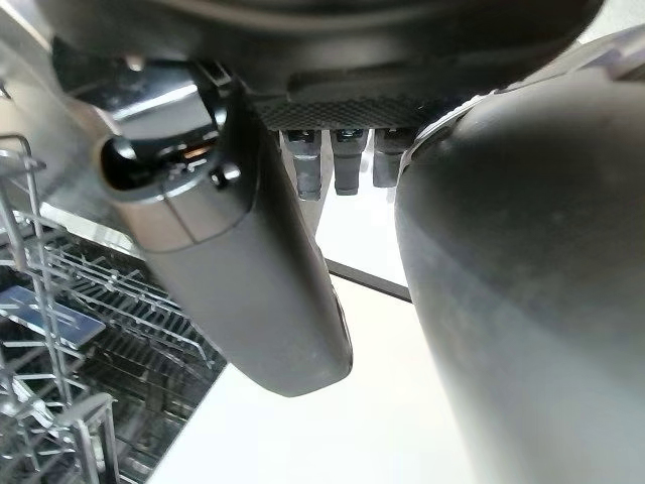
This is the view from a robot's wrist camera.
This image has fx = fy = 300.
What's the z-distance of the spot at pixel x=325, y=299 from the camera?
Around 6.9 cm.
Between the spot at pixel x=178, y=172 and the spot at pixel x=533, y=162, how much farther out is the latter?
By about 2.7 cm.
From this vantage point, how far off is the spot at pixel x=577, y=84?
Its depth is about 8.2 cm.
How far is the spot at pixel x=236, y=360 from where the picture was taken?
Its depth is about 7.2 cm.
